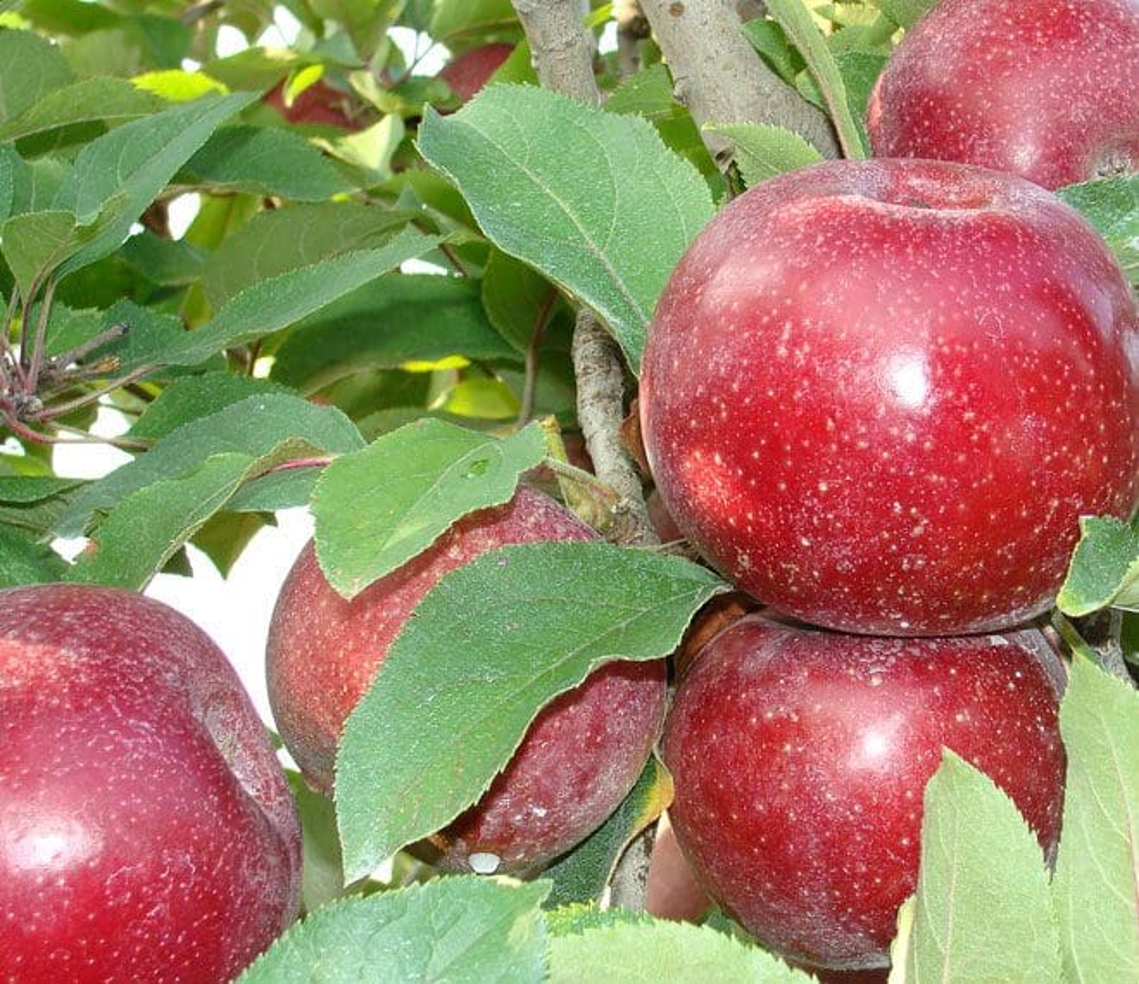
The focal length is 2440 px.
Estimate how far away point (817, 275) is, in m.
0.392
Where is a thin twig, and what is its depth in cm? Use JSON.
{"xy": [534, 359], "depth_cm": 64.9}
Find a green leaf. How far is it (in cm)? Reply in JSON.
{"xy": [499, 677], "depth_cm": 39.9}
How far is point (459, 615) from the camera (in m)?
0.406
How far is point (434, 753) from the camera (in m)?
0.389
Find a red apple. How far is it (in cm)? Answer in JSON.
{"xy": [846, 770], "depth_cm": 41.8}
